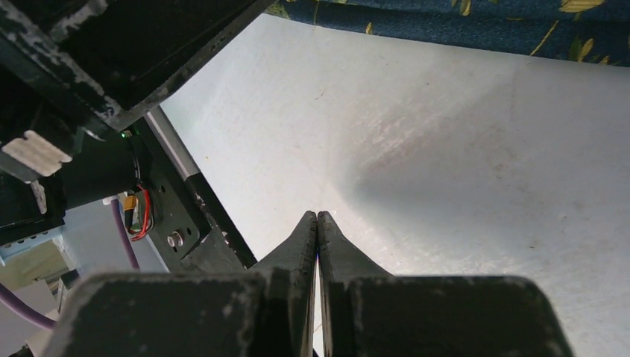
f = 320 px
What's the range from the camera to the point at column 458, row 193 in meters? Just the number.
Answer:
0.126
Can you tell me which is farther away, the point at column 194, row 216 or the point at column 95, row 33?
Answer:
point at column 194, row 216
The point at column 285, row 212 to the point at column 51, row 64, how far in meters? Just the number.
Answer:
0.137
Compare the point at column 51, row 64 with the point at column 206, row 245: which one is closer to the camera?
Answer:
point at column 51, row 64
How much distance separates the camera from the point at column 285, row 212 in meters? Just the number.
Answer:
0.192
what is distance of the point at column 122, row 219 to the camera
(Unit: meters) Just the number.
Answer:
0.329
